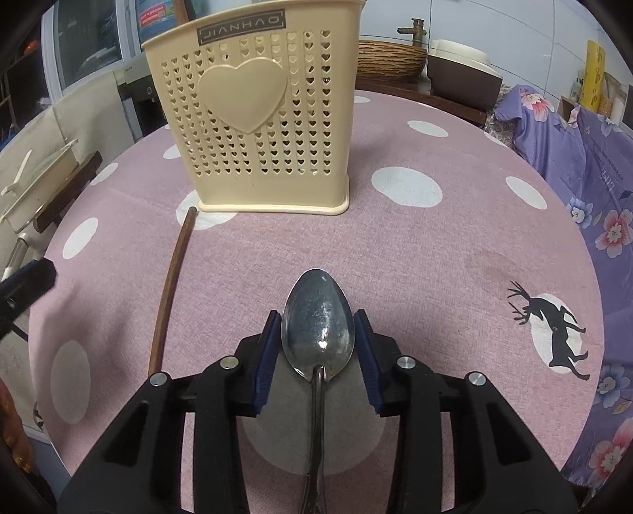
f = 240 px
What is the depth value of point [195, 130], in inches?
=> 5.4in.
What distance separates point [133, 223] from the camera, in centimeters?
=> 19.5cm.
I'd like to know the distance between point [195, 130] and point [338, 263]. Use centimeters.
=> 13.6cm.
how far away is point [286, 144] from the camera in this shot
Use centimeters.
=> 14.8cm.
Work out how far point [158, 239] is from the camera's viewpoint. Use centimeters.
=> 17.9cm.
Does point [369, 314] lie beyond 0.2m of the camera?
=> No.
